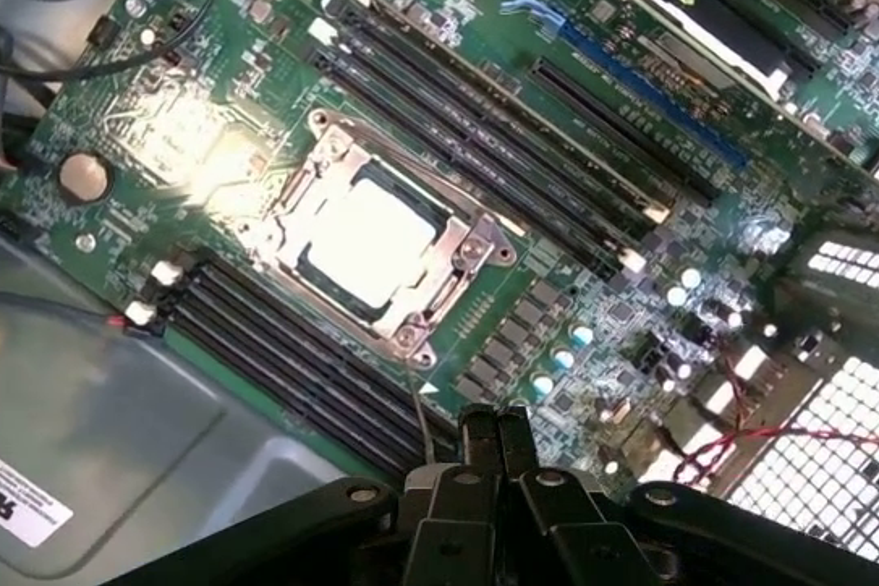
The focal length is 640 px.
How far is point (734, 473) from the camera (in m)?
0.242
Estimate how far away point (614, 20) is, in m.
0.208
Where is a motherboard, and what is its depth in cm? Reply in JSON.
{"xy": [504, 123], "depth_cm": 25.8}
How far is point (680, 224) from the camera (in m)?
0.263
